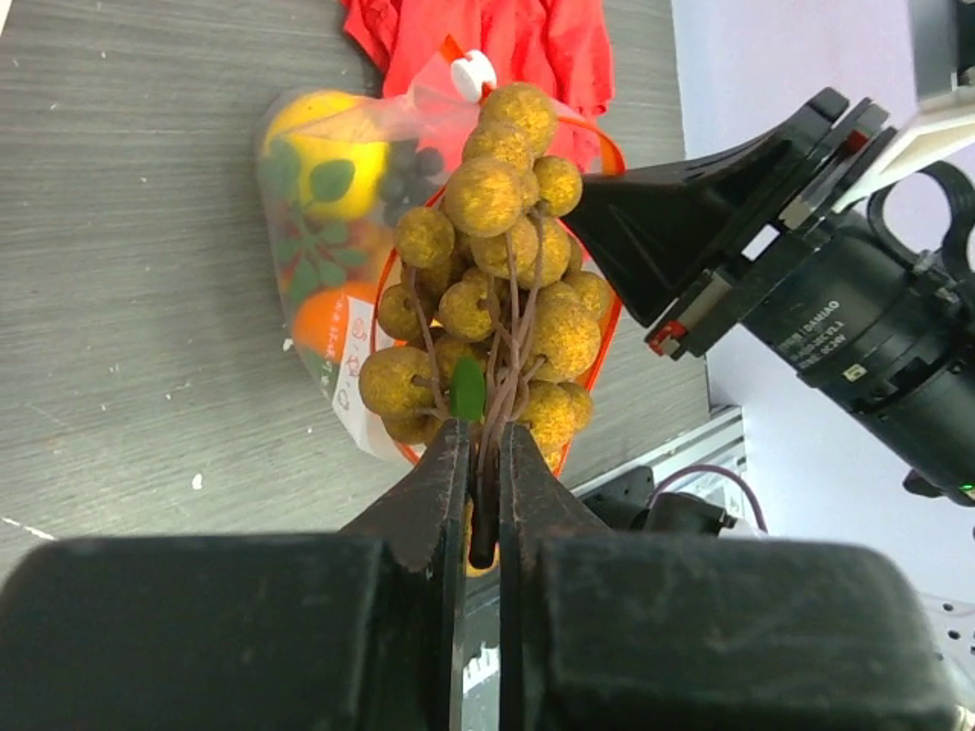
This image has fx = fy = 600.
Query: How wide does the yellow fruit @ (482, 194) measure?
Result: 2.1 centimetres
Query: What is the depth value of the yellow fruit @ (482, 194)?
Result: 16.2 centimetres
